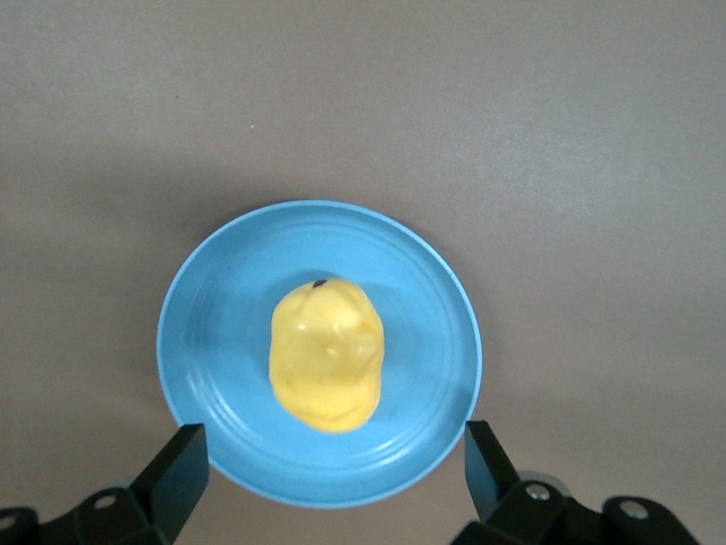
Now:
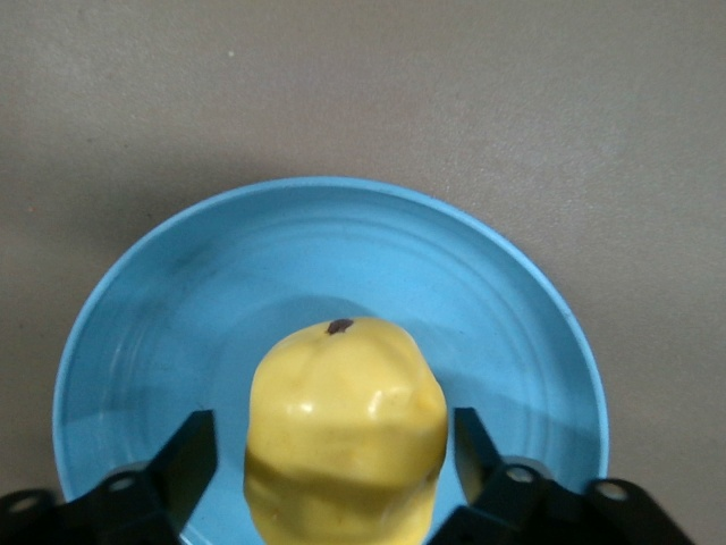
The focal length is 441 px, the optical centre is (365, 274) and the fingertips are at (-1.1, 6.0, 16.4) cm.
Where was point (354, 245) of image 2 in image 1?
[330, 238]
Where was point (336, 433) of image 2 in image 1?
[317, 339]
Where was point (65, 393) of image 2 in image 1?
[163, 331]
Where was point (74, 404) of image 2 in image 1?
[168, 338]
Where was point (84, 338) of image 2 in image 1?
[173, 298]
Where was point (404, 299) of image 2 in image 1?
[361, 269]
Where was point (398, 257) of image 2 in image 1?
[357, 244]
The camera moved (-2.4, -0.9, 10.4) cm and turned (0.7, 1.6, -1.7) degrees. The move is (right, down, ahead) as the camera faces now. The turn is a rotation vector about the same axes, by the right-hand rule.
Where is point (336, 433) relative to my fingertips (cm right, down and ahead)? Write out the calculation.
In image 1: (317, 339)
Lens distortion: small
Corrected for the turn = (317, 339) rotated by (-0.7, -1.6, 1.7) degrees = (302, 343)
Disparity in y = 343 - 433 = -90 px
Pixels from centre = 343 - 274 = 69 px
Depth = (focal length * move down - pixels from centre * move ahead) / disparity = (441 * (-0.9) - 69 * 10.4) / (-90) = (-396.9 - 717.6) / (-90) = -1114.5 / (-90) = 12.4 cm
Right of the camera = (x - centre x) * depth / focal length = (336 - 365) * 12.4 / 441 = -0.8 cm
Down from the camera = (y - centre y) * depth / focal length = (433 - 274) * 12.4 / 441 = 4.5 cm
Offset = (right, down, depth) - fingertips = (-0.8, 4.5, 12.4) - (-1.1, 6.0, 16.4) = (0.3, -1.5, -4.0) cm
Between the fingers? no
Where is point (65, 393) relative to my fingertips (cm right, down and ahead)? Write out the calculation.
In image 1: (163, 331)
Lens distortion: small
Corrected for the turn = (163, 331) rotated by (-0.7, -1.6, 1.7) degrees = (146, 331)
Disparity in x = 146 - 65 = 81 px
Pixels from centre = 146 - 365 = -219 px
Depth = (focal length * move right - pixels from centre * move ahead) / disparity = (441 * (-2.4) - (-219) * 10.4) / 81 = (-1058.4 - (-2277.6)) / 81 = 1219.2 / 81 = 15.1 cm
Right of the camera = (x - centre x) * depth / focal length = (65 - 365) * 15.1 / 441 = -10.3 cm
Down from the camera = (y - centre y) * depth / focal length = (393 - 274) * 15.1 / 441 = 4.1 cm
Offset = (right, down, depth) - fingertips = (-10.3, 4.1, 15.1) - (-1.1, 6.0, 16.4) = (-9.2, -1.9, -1.3) cm
Between the fingers? no
